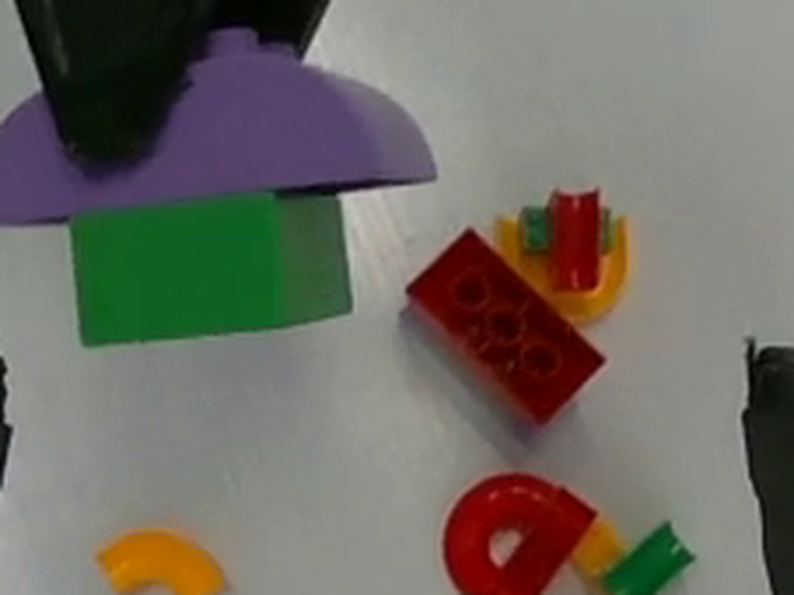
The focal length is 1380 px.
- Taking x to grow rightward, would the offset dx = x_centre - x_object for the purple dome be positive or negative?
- positive
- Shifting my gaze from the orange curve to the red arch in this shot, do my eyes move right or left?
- right
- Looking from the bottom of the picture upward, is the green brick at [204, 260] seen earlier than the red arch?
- no
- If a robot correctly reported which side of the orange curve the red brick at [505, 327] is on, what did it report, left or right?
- right
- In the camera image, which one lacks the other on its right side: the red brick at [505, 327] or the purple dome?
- the red brick
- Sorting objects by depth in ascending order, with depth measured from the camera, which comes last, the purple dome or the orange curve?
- the orange curve
